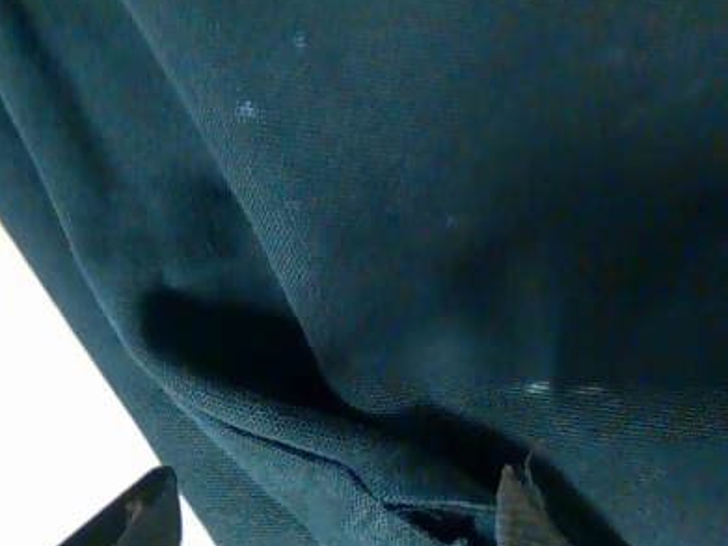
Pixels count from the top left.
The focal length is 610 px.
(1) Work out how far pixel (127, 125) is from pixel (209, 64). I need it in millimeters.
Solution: Around 27 mm, point to point.
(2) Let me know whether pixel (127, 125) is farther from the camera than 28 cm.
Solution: no
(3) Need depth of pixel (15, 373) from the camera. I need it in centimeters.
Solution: Maybe 15.5 cm.
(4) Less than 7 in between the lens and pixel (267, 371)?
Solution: yes
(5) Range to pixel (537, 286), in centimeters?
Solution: That's 12.4 cm.
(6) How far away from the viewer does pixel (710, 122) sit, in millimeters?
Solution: I'd say 115 mm.
